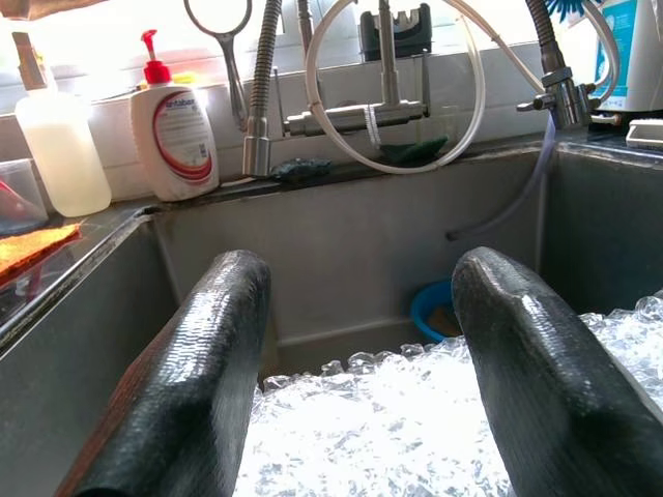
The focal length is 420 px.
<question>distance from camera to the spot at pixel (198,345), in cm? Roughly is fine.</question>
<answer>Approximately 6 cm.</answer>
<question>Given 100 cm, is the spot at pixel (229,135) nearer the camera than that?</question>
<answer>yes</answer>
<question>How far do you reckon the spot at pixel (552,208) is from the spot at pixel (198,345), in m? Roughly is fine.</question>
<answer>Somewhere around 0.57 m.</answer>
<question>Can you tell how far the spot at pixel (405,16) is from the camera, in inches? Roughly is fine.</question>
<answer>Around 21 in.</answer>
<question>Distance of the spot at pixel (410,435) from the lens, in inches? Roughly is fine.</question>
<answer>It's roughly 5 in from the lens.</answer>
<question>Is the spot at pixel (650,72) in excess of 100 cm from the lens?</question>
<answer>no</answer>
